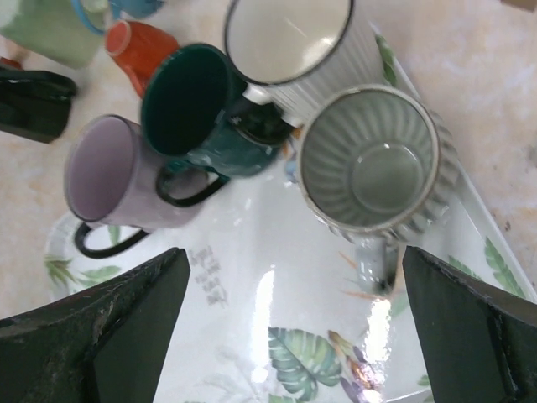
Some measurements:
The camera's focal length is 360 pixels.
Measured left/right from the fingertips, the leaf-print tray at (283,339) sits 14 mm to the left.
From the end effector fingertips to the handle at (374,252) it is 74 mm.
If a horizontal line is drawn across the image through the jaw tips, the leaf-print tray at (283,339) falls below it.
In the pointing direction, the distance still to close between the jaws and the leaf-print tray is 28 mm.
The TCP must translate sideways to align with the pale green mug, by 292 mm to the left.
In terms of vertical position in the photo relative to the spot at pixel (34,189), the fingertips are further down.
